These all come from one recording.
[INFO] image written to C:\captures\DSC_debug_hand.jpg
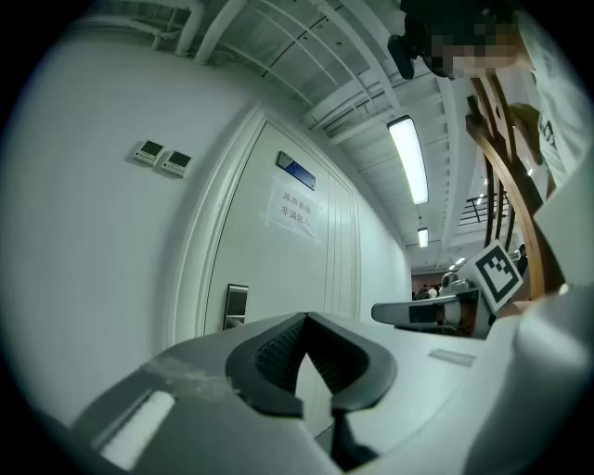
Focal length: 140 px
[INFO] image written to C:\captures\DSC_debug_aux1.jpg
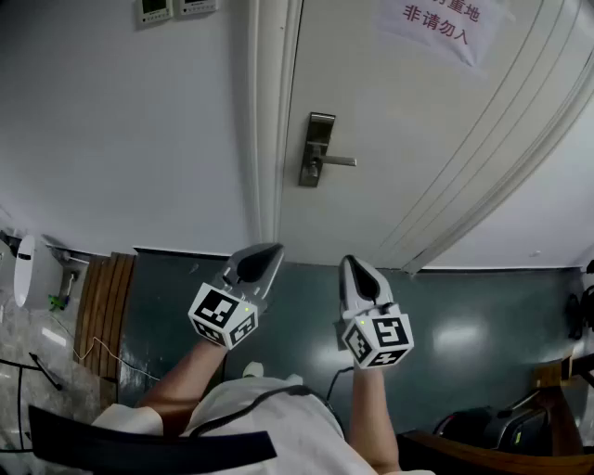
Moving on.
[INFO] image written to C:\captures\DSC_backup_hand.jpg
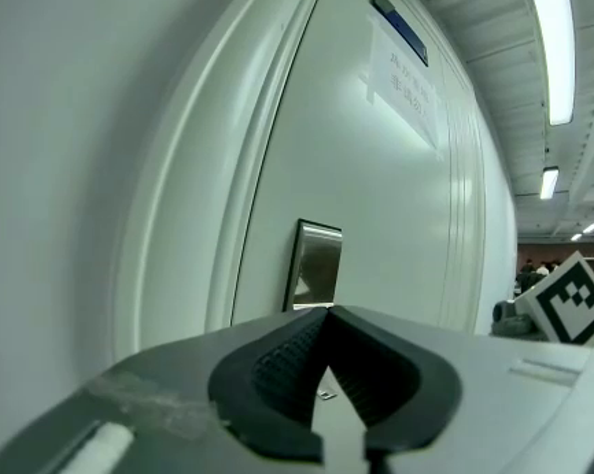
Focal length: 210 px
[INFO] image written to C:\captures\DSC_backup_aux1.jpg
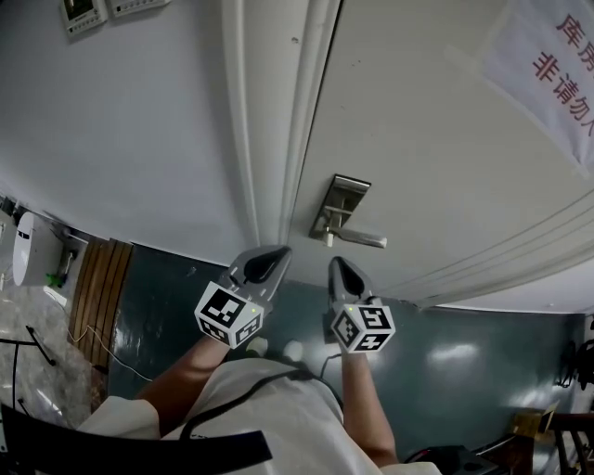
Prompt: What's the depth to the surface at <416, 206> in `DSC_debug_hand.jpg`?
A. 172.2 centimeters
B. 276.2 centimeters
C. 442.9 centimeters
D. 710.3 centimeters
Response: A

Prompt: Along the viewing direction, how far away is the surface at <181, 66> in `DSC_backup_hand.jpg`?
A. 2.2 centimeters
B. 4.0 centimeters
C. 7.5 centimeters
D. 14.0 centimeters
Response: D

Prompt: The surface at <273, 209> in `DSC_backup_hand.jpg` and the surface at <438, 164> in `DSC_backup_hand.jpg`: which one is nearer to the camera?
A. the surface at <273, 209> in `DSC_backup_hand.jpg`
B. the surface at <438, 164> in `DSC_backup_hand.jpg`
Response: A

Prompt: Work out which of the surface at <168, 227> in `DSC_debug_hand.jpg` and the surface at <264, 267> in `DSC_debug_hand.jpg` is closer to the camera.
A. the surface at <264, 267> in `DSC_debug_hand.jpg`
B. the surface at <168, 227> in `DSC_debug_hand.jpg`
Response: B

